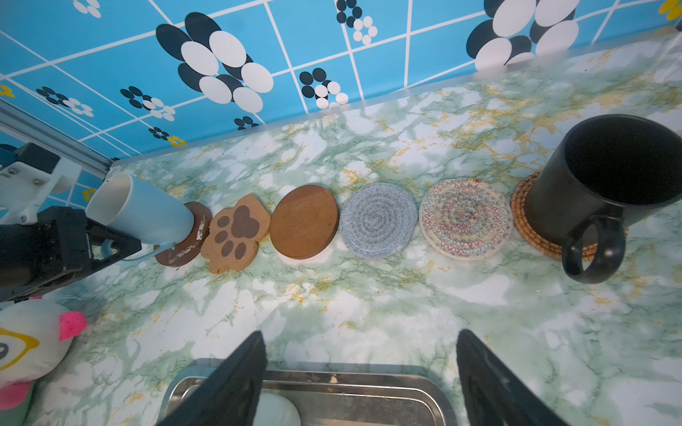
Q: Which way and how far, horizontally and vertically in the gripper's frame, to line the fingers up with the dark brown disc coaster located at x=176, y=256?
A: To center the dark brown disc coaster located at x=176, y=256 on the tool axis, the gripper moves 29.9 cm to the left and 15.6 cm down.
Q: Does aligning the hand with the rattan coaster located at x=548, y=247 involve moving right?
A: Yep
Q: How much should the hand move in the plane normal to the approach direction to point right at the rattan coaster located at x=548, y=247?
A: To center the rattan coaster located at x=548, y=247 on the tool axis, the gripper moves 21.0 cm to the right and 6.5 cm down.
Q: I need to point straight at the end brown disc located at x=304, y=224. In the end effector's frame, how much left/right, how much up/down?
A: Aligning the claw with the end brown disc located at x=304, y=224 in the gripper's frame takes 7.6 cm to the left and 8.9 cm down.
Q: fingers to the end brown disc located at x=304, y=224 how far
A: Around 26.9 cm, I'd say.
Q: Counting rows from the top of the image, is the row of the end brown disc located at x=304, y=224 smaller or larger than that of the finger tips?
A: The row number is smaller for the end brown disc located at x=304, y=224.
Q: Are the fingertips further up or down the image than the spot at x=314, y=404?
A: The fingertips are further up in the image.
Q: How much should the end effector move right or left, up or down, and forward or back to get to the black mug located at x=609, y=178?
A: 25.6 cm to the right, 0.6 cm up and 16.7 cm forward in the hand's frame.
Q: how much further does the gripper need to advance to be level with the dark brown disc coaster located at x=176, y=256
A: Still 25.6 cm.
